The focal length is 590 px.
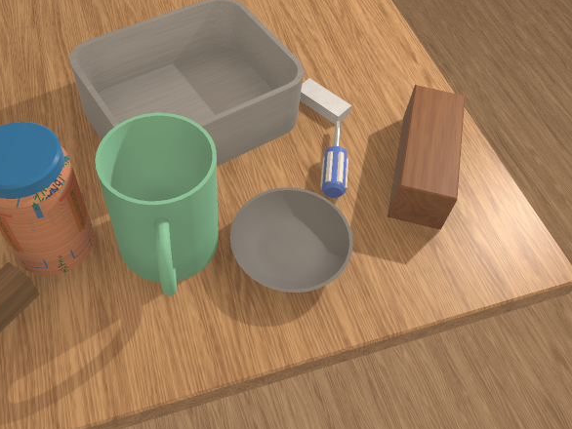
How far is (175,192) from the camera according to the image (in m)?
0.527

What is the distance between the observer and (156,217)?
16.21 inches

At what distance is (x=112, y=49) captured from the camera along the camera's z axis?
575 millimetres

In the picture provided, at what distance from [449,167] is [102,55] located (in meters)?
0.351

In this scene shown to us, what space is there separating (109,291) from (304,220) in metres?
0.179

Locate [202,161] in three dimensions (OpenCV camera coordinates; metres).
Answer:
(-0.067, -0.043, 0.469)

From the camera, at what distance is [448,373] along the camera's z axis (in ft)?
4.607

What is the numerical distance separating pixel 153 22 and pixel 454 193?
1.105ft

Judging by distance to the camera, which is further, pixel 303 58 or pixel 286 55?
pixel 303 58

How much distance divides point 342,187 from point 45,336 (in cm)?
28.0

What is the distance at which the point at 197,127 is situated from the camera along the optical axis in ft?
1.446

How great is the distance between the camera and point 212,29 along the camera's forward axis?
635 mm

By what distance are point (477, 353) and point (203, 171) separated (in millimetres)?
1161

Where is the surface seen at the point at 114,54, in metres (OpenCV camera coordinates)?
(-0.172, -0.161, 0.581)

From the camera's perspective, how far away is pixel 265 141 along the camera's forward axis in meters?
0.586

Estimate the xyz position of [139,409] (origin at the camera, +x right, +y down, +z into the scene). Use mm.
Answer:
(-108, 144, 434)

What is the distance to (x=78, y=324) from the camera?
0.466 m

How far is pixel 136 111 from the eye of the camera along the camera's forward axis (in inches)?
23.36

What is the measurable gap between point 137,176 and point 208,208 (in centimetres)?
8.8
